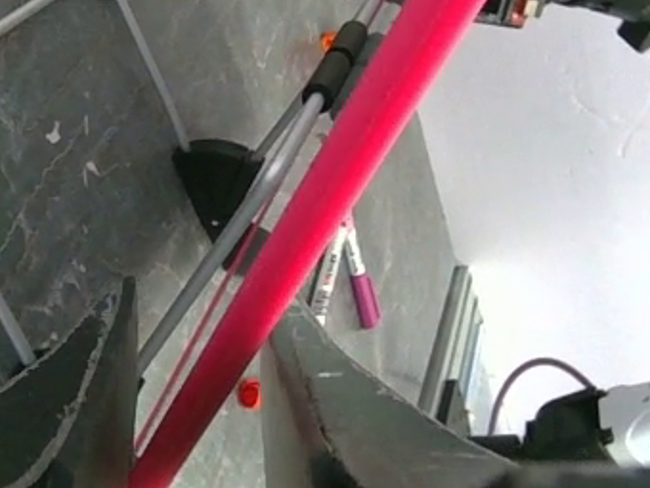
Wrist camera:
> Which is more close to camera, pixel (589,62) or pixel (494,395)?
(1) pixel (589,62)
(2) pixel (494,395)
1
> Say the depth of pixel (113,198).
(1) 334 mm
(2) 70 mm
(3) 32 mm
(4) 153 mm
1
> Would pixel (343,456) be farther from the viewpoint than pixel (585,196)?
(1) No
(2) Yes
1
> the depth at pixel (528,479)?
(1) 18 mm
(2) 36 mm
2
> Range to pixel (400,282)?
(1) 722 mm
(2) 1466 mm
1
> Q: distance between pixel (528,479) and pixel (585,196)?
(1) 489 mm
(2) 929 mm
2
